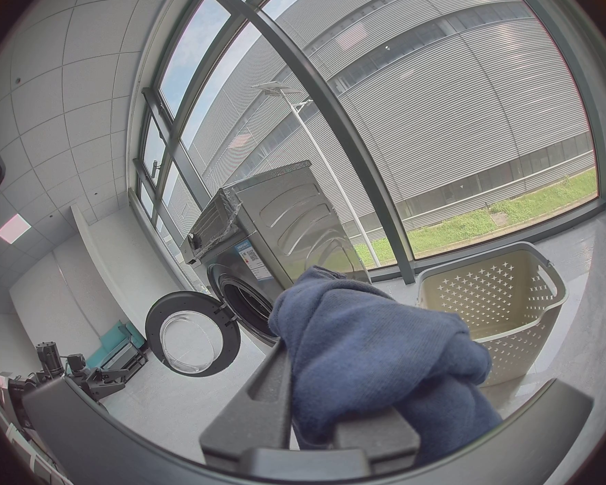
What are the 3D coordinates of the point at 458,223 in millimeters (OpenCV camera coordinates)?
(847, -100, 771)

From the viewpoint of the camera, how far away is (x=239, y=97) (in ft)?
3.250

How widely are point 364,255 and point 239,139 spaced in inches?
48.74

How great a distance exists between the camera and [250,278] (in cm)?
46.5

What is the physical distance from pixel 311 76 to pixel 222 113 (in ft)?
2.824

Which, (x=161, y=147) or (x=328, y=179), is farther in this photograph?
(x=161, y=147)

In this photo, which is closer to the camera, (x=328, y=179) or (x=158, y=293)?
(x=328, y=179)

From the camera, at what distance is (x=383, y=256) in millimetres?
1092

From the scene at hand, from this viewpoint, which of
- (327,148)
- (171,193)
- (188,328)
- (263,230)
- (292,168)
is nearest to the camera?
(263,230)

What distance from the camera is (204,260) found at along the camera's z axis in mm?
595

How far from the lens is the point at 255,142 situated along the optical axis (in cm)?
112.4

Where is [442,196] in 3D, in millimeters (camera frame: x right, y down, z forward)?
(719, -237, 755)

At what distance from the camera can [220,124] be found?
1.189 m

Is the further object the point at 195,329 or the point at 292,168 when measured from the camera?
the point at 195,329

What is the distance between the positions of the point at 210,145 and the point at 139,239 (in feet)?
10.947

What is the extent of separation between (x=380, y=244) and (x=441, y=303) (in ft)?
1.973

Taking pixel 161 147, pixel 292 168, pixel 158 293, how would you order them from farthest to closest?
pixel 158 293 > pixel 161 147 > pixel 292 168

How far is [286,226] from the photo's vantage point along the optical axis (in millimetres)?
466

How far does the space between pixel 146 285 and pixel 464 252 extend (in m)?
4.764

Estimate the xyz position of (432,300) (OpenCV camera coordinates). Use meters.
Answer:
(0.426, 0.192, 0.489)

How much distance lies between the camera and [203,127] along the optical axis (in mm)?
1290

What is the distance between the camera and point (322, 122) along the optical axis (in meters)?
0.847

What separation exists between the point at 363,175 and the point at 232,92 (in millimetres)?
1119
